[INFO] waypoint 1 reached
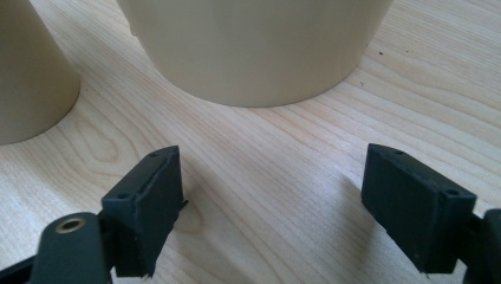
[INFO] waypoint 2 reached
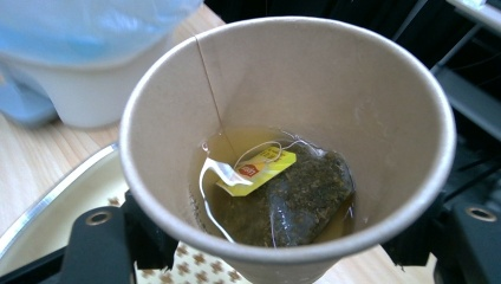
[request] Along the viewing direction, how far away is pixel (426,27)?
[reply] 66.0 inches
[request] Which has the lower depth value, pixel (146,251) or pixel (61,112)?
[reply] pixel (146,251)
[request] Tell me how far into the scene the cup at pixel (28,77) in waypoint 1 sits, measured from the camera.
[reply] 4.1 inches
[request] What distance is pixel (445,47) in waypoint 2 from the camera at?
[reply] 65.7 inches
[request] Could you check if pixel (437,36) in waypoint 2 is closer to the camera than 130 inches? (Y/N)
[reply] Y
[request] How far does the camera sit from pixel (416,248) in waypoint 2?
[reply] 2.9 inches
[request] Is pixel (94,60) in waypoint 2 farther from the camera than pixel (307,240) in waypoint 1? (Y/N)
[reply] Y
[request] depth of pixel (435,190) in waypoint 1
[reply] 2.4 inches
